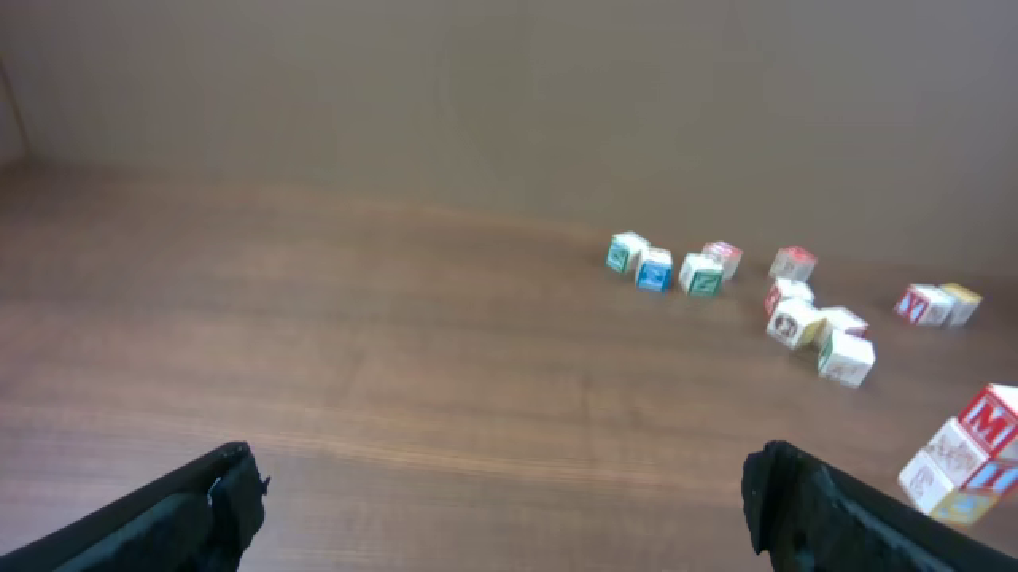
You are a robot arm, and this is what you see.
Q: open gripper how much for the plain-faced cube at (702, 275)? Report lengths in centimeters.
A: approximately 4 centimeters
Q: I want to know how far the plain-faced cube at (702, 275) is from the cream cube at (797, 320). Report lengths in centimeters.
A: approximately 10 centimeters
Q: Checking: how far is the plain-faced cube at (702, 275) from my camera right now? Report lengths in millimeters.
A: approximately 515 millimeters
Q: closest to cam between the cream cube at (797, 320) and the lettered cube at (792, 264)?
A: the cream cube
